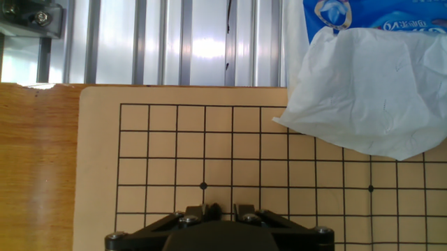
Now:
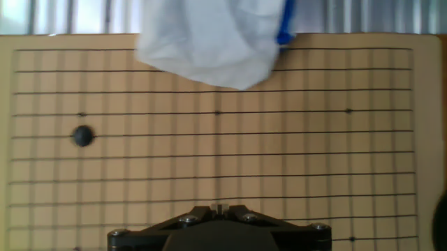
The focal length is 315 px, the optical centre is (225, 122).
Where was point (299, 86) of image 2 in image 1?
out of view
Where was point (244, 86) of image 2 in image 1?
[406, 156]
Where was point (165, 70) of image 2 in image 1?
[306, 133]
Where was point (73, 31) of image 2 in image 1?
[190, 81]
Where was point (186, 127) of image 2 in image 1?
[331, 206]
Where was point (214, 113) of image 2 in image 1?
[367, 189]
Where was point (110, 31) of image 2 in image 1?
[234, 82]
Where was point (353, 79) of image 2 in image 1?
out of view
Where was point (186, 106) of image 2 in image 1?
[330, 178]
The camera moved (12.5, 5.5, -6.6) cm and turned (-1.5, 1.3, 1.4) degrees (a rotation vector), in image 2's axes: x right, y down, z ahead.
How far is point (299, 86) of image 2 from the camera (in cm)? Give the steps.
Match in image 1: out of view, so can't triangulate
Estimated depth ≈ 34.2 cm
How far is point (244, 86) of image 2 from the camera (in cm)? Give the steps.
Match in image 1: (406, 156)
Lens distortion: small
Corrected for the turn = (406, 156) rotated by (1.5, -1.3, -1.4) degrees = (397, 143)
Disparity in x = 397 - 244 = 153 px
Pixels from centre = 397 - 225 = 172 px
Depth = (focal length · move right - pixels from centre · move ahead) / disparity = (315 · 12.5 - 172 · (-6.6)) / 153 = (3937.5 - (-1135.2)) / 153 = 5072.7 / 153 = 33.2 cm
